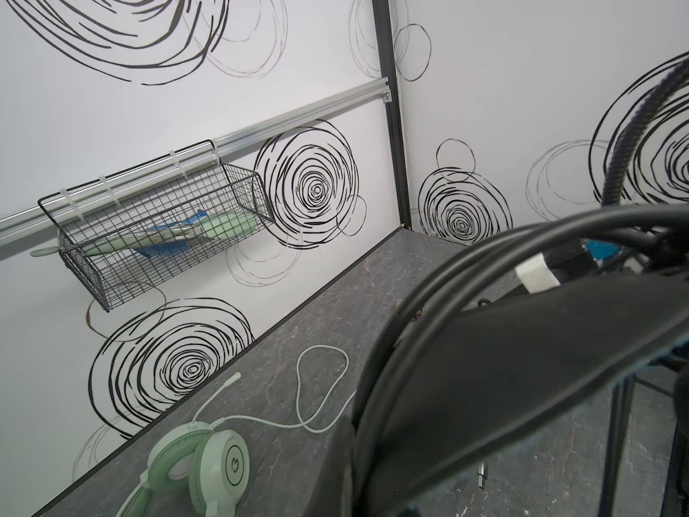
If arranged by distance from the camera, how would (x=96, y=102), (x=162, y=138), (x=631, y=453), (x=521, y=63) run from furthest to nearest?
(x=521, y=63), (x=162, y=138), (x=96, y=102), (x=631, y=453)

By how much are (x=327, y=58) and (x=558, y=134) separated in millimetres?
540

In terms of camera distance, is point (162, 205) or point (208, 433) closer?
point (208, 433)

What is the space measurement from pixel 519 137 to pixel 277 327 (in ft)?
2.414

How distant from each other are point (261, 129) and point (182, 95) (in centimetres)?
13.9

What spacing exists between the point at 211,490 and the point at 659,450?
0.619 meters

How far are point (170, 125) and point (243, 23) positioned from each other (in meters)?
0.230

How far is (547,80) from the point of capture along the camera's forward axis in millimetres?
555

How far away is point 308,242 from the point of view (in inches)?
31.85

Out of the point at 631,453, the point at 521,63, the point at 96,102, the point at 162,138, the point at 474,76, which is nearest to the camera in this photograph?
the point at 631,453

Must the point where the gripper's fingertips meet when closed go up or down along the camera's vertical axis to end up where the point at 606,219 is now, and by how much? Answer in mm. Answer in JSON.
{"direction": "up", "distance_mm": 61}

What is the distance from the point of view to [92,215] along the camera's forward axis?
0.478m

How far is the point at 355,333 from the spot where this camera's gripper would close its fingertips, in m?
0.589

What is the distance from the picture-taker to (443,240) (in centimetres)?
87.7

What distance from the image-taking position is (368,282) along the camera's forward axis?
803 mm

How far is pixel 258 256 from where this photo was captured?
0.728 metres

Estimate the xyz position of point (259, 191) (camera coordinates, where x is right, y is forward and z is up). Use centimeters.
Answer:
(-18.7, 65.8, 13.8)

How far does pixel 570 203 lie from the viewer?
2.050ft

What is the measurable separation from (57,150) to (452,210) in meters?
0.870

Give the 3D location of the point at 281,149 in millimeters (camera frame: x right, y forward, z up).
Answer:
(-145, 689, 238)

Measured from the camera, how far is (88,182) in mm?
466

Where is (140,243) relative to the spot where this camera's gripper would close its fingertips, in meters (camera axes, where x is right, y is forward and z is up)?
(-0.274, 0.307, 0.070)

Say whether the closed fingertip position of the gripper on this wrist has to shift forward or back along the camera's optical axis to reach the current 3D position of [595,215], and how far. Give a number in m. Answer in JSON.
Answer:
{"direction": "back", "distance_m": 0.024}

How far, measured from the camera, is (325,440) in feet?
1.630

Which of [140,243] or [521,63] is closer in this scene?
[140,243]

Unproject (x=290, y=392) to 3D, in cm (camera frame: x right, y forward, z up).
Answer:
(-10.9, 59.2, -25.6)
